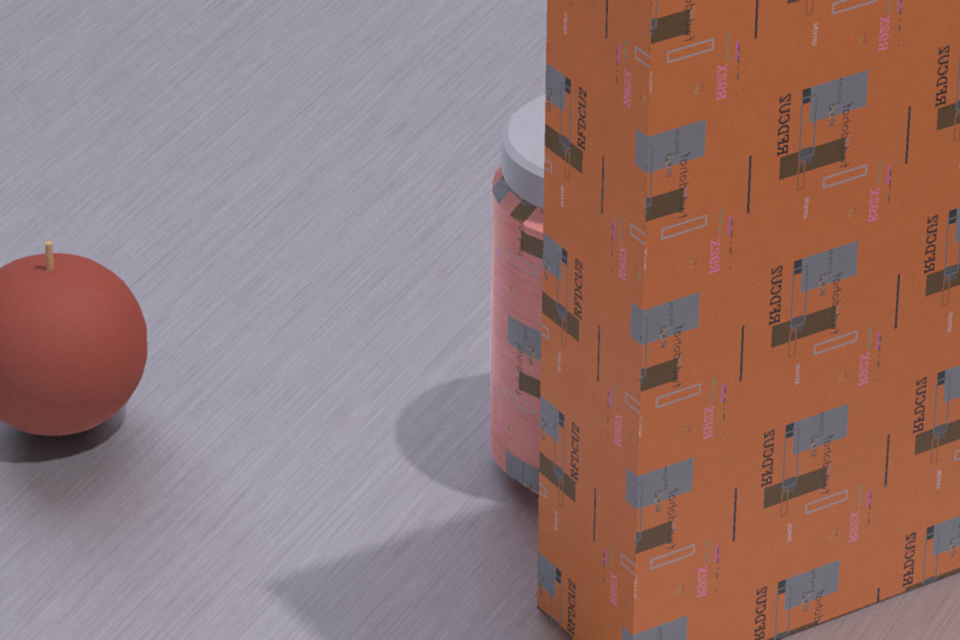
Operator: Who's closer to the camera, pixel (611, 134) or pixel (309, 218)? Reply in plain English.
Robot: Pixel (611, 134) sits closer.
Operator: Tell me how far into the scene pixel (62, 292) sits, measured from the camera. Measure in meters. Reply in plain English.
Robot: Roughly 1.48 m.
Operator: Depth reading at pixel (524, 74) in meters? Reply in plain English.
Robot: It's roughly 1.73 m from the lens.
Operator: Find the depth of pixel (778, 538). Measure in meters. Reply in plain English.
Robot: 1.39 m or so.
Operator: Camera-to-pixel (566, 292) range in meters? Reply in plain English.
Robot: Depth: 1.35 m.
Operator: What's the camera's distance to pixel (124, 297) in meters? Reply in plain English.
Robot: It's about 1.49 m away.
